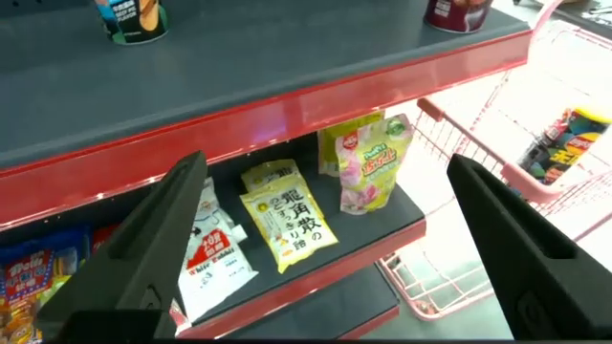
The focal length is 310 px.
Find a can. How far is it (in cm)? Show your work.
Pixel: (564, 143)
Edge pixels: (549, 127), (580, 158)
Apparent span = √((580 − 549)² + (158 − 127)²) = 44 px
Actual span ≈ 6.8 cm
Distance = focal length × actual span / apparent span = 310 × 6.8 / 44 = 47.9 cm
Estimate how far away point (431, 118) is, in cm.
61.8
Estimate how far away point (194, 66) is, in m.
0.30
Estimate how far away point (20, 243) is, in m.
0.58
